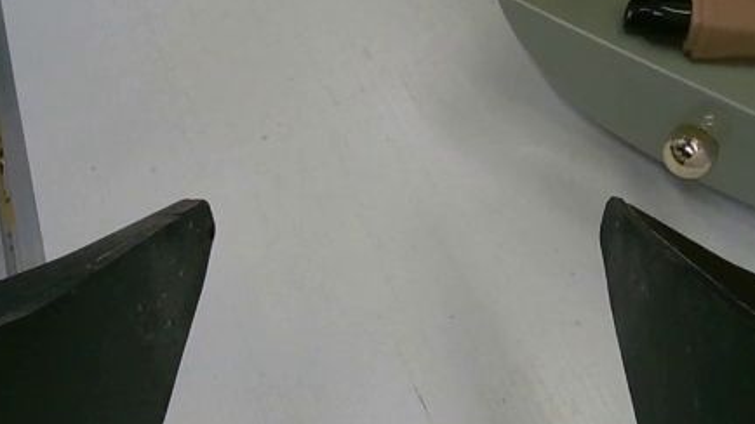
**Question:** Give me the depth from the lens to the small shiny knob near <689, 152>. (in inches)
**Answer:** 11.4 inches.

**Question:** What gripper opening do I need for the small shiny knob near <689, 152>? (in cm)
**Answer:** 2.2 centimetres.

